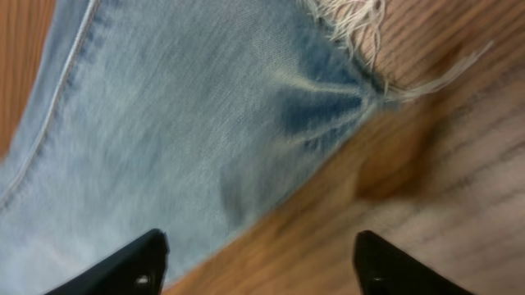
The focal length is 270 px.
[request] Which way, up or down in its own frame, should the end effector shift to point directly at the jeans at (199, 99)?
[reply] Up.
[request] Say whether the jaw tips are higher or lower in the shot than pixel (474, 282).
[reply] Higher.
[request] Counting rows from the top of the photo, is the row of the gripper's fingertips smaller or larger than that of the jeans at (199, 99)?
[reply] Larger.
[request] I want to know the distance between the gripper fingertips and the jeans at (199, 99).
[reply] 7.0 cm.
